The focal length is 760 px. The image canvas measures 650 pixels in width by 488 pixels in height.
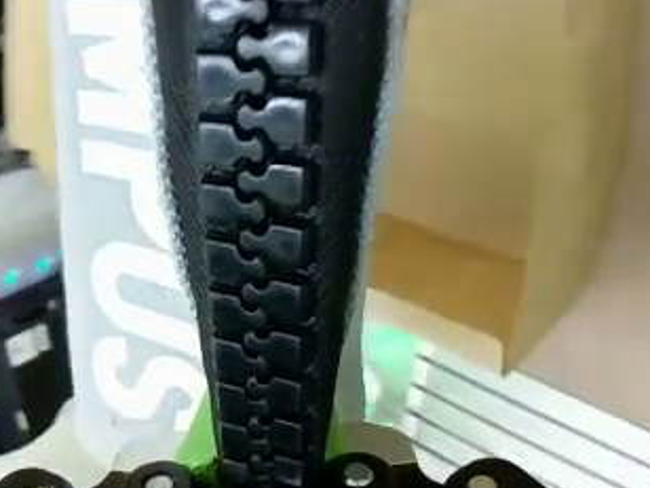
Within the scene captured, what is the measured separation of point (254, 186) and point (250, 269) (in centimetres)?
1.2

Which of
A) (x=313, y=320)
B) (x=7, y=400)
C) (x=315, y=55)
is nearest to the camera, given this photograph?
(x=315, y=55)

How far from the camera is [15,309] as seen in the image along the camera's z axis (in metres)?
2.075

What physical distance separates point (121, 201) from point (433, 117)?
9.89 inches

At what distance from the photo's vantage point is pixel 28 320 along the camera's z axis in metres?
2.020

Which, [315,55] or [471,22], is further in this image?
[471,22]

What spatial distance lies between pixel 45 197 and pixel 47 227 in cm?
10.0

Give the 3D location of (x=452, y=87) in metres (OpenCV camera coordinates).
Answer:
(0.063, -0.074, 0.364)

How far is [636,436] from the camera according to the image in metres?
0.521

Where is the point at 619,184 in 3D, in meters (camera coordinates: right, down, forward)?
(0.132, -0.025, 0.327)

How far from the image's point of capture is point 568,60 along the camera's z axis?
242 millimetres

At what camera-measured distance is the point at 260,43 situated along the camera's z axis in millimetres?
73

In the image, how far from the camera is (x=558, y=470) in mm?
572

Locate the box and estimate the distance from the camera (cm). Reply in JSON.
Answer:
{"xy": [532, 32], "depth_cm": 32.8}

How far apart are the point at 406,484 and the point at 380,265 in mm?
254

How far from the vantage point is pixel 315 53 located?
0.241ft

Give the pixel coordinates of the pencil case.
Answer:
[104, 96]

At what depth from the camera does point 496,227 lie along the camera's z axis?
0.375 metres

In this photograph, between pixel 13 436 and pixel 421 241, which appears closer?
pixel 421 241
